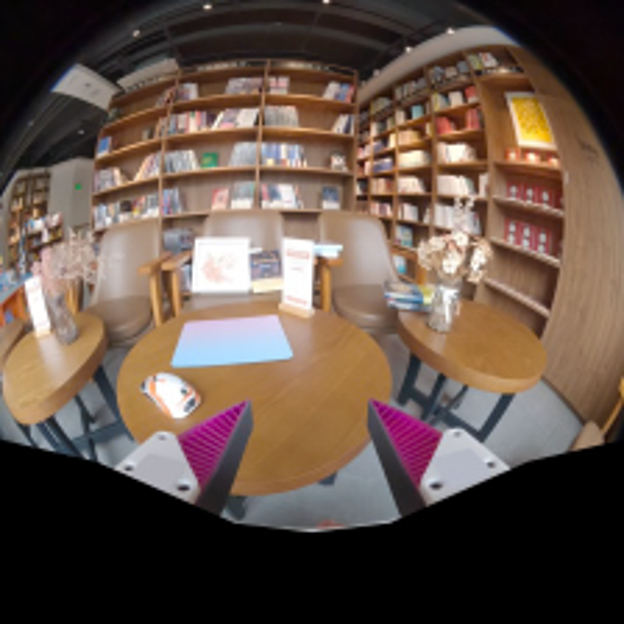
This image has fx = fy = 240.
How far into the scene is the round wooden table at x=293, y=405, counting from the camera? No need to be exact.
~372 mm
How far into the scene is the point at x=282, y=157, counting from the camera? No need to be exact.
~1742 mm
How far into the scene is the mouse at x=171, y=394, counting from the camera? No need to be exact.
~319 mm
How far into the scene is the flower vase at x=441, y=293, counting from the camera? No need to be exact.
~601 mm
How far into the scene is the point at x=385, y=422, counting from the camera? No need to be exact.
~120 mm
